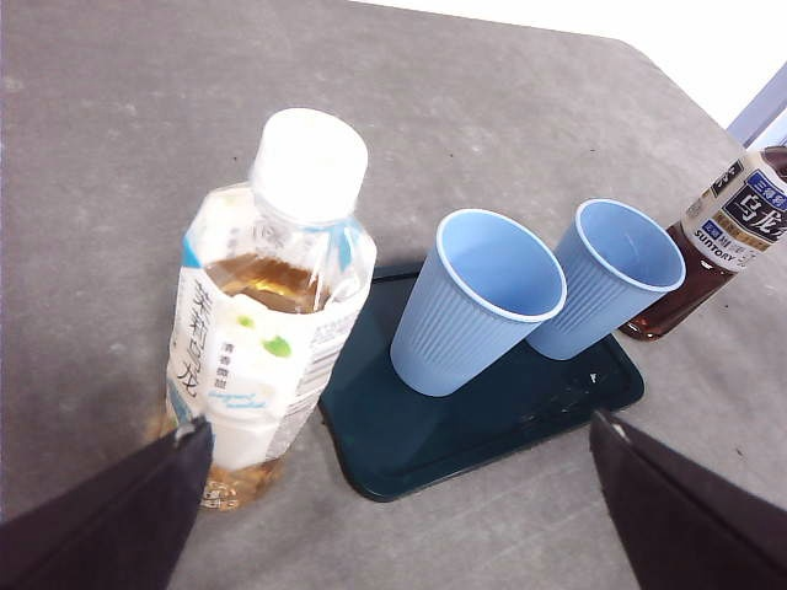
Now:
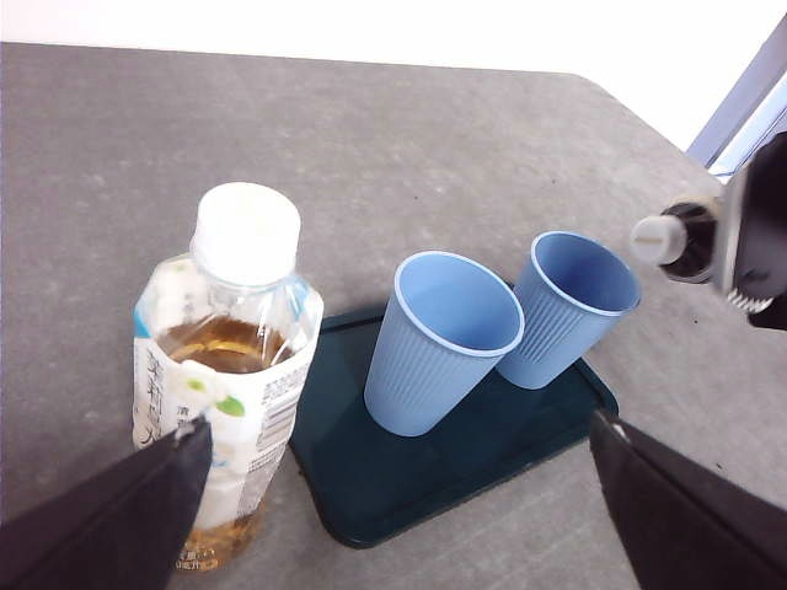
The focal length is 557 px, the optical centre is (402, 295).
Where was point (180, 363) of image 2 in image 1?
[231, 296]
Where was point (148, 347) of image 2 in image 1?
[196, 278]
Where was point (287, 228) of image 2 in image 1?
[352, 162]
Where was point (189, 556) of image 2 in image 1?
[213, 495]
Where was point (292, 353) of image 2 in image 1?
[344, 298]
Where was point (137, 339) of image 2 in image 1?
[184, 269]
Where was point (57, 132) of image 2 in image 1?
[89, 55]
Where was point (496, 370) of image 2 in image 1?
[526, 338]
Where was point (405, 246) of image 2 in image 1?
[437, 204]
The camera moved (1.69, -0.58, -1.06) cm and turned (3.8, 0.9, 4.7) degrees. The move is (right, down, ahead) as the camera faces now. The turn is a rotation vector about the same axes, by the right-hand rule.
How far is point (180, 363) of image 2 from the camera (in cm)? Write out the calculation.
In image 1: (231, 296)
Lens distortion: small
With the camera's turn undone = (231, 296) rotated by (-3.8, -0.9, -4.7) degrees = (223, 348)
Parallax in x = 223 - 180 = 43 px
Pixels from centre = 223 - 402 = -179 px
Depth = (focal length * move right - pixels from centre * move ahead) / parallax = (557 * 1.69 - (-179) * (-1.06)) / 43 = (941.33 - 189.74) / 43 = 751.59 / 43 = 17.5 cm
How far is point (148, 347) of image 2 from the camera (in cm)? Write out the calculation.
In image 1: (196, 278)
Lens distortion: small
With the camera's turn undone = (196, 278) rotated by (-3.8, -0.9, -4.7) degrees = (187, 332)
Parallax in x = 187 - 148 = 39 px
Pixels from centre = 187 - 402 = -215 px
Depth = (focal length * move right - pixels from centre * move ahead) / parallax = (557 * 1.69 - (-215) * (-1.06)) / 39 = (941.33 - 227.9) / 39 = 713.43 / 39 = 18.3 cm
